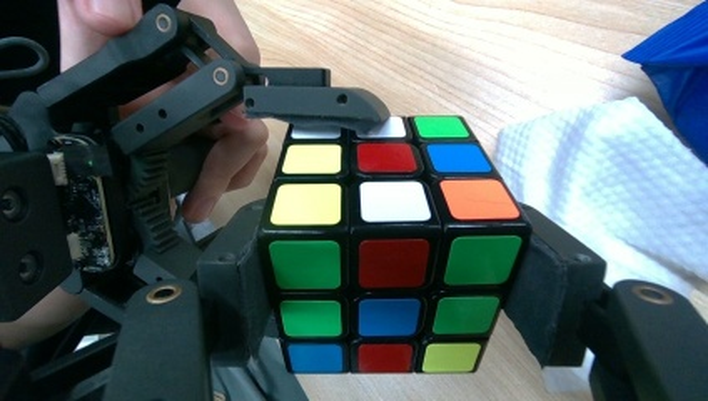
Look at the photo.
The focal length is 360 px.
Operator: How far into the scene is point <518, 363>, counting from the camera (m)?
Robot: about 0.156 meters
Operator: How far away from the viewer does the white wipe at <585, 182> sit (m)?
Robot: about 0.145 meters
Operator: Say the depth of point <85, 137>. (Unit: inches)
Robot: about 4.5 inches
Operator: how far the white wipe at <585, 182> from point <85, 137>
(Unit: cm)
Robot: about 18.1 centimeters
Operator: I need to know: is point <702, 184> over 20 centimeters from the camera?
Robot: no
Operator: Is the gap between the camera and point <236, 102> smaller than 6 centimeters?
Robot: no
